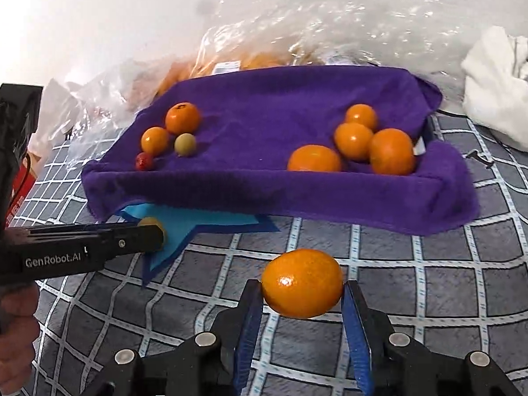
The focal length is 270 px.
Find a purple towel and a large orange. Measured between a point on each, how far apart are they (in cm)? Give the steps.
Purple towel: pixel (258, 115), depth ~ 29.8 cm
Large orange: pixel (302, 283), depth ~ 10.6 cm
Difference in the image plane ~ 15.3 cm
Depth difference = 29.8 - 10.6 = 19.2 cm
Total distance = sqrt(difference in the image plane**2 + depth difference**2) = sqrt(15.3**2 + 19.2**2) = 24.6 cm
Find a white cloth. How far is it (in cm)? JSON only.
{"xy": [514, 75], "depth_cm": 19.6}
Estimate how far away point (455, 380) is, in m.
0.061
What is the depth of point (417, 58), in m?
0.334
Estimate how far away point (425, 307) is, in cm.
14.3
